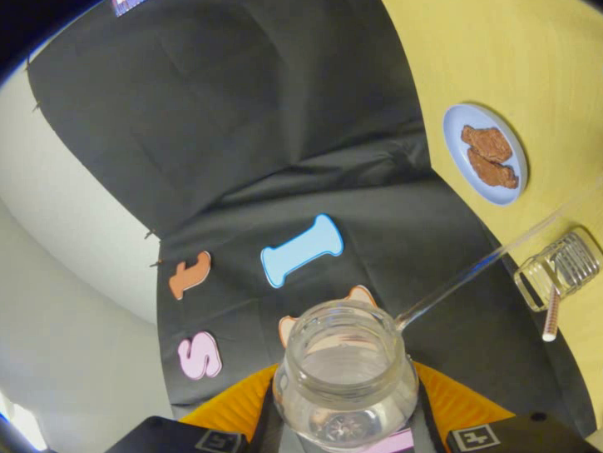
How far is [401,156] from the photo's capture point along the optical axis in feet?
3.233

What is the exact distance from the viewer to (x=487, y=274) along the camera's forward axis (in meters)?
0.546

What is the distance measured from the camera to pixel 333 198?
98.9 centimetres

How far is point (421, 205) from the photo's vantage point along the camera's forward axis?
77.6 centimetres

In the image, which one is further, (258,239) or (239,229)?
(239,229)

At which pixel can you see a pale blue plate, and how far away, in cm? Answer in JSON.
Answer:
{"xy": [455, 129], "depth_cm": 45.3}

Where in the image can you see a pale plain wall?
[51, 283]

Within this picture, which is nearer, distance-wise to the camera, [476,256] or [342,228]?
[476,256]

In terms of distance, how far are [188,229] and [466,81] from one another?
1507 millimetres

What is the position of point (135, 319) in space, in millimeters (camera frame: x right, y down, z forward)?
(-1979, 1100, 2550)

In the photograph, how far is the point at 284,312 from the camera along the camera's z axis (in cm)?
79.8

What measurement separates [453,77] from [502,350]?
2.158ft

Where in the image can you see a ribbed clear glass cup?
(563, 266)

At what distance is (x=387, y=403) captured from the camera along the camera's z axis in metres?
0.084

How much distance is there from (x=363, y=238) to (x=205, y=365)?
30.28 inches

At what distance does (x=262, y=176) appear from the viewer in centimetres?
132.4

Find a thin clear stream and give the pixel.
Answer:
(517,241)

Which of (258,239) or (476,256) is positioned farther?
(258,239)

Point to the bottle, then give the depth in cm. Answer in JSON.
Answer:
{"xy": [345, 375], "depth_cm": 9.2}

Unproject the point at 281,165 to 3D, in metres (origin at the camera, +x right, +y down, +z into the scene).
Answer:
(-0.102, -0.333, 1.271)

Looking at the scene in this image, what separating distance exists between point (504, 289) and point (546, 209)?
0.317 metres

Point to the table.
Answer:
(517, 42)

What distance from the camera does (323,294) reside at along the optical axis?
767 millimetres
